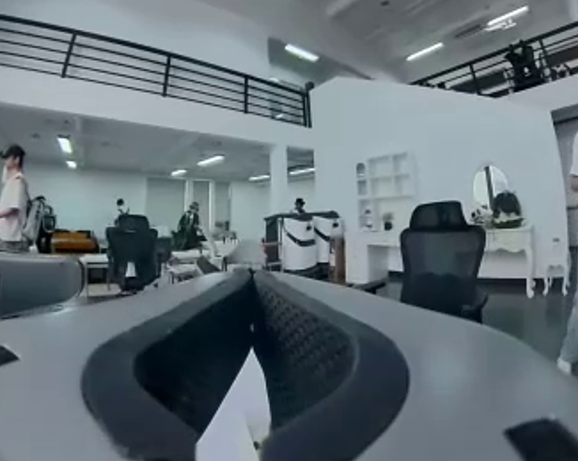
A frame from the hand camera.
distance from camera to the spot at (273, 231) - 4.07 m
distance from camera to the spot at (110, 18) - 2.58 m
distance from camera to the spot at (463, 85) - 4.09 m
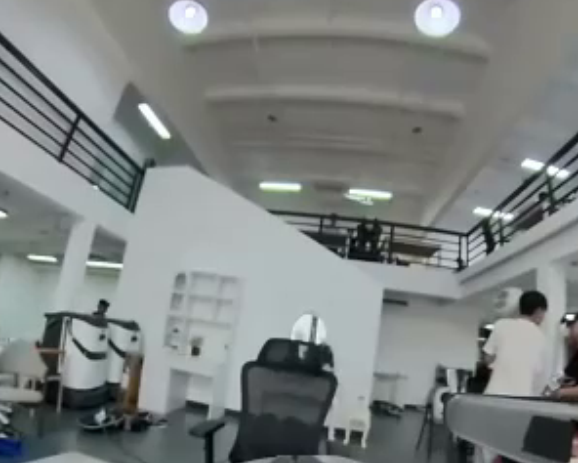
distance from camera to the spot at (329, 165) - 7.63 m
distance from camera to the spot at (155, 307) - 3.69 m
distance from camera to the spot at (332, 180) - 8.10 m
